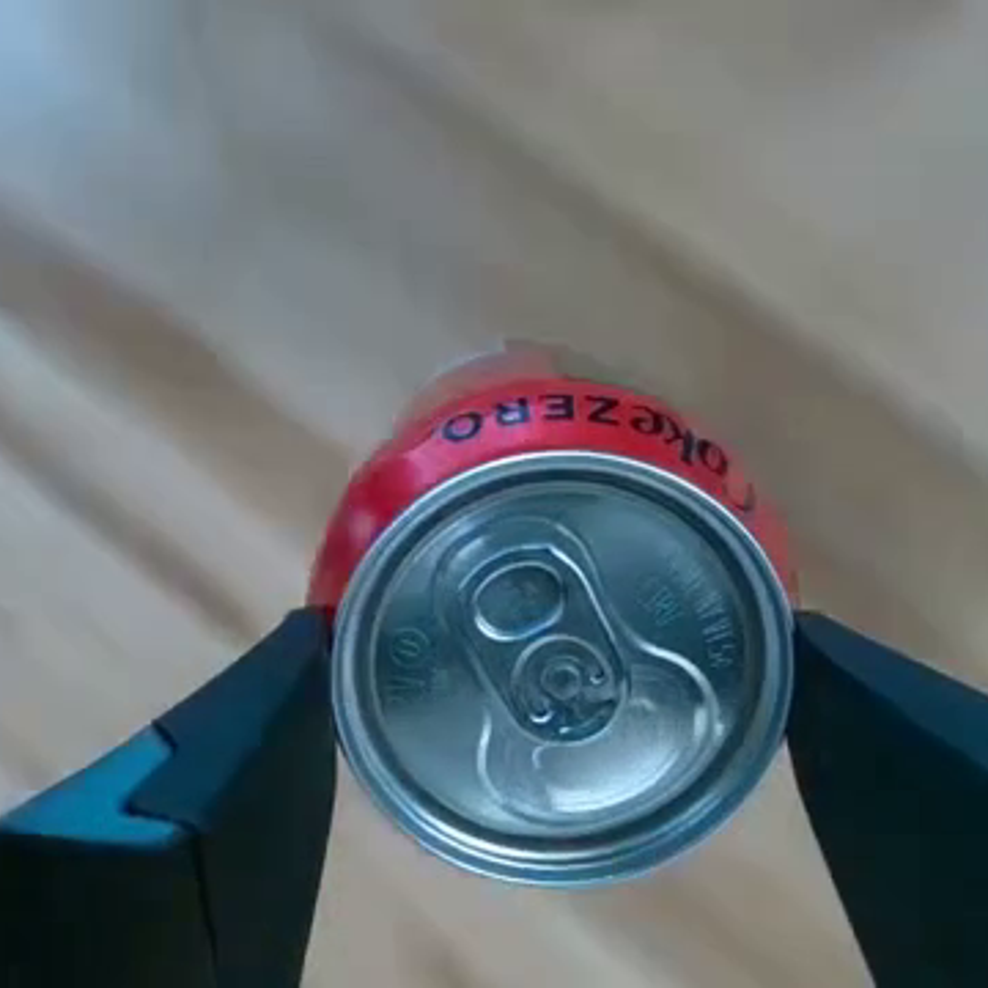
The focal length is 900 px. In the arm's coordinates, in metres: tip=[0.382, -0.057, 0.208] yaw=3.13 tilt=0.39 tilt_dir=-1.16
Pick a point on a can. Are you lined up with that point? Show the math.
Can: at (550, 580)
Spot straight below the gripper: (580, 648)
Gap right in the image ≈ -0.003 m
Gap up in the image ≈ 0.009 m
Image right, in the arm's axes = (cos(yaw), sin(yaw)) = (cos(3.13), sin(3.13)) = (-1.000, 0.012)
Image up, in the arm's axes = (-sin(yaw), cos(yaw)) = (-0.012, -1.000)
Move = gap right × image right + gap up × image up = -0.003 × (-1.000, 0.012) + 0.009 × (-0.012, -1.000) = (0.003, -0.009) m
New position = tip + move = (0.382, -0.057) + (0.003, -0.009) = (0.385, -0.066) m
Distance to move = √(0.003² + (-0.009)²) = 0.009 m
Lined up (within 0.02 m)? 0.009 < 0.02, so yes
